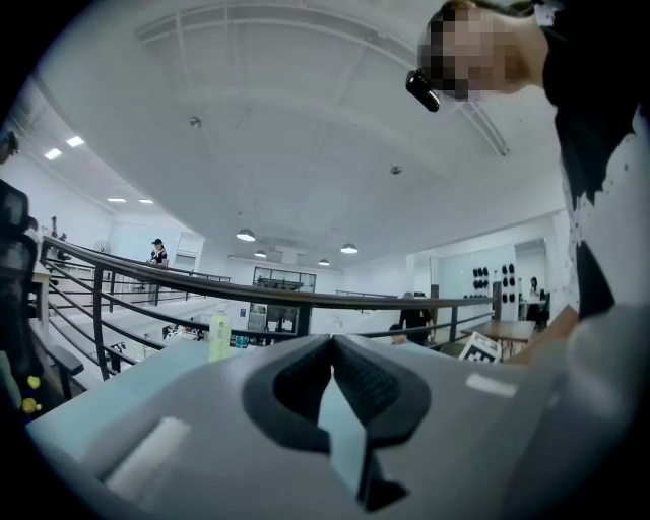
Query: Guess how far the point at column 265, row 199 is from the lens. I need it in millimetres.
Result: 4269mm
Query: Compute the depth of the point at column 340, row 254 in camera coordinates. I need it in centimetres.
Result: 660.4cm
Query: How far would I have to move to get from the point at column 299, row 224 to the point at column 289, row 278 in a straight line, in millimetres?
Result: 2619mm
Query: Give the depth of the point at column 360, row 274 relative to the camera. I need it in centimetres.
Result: 662.7cm
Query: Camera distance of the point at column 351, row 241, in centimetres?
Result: 655.6cm
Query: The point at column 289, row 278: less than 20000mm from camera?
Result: Yep
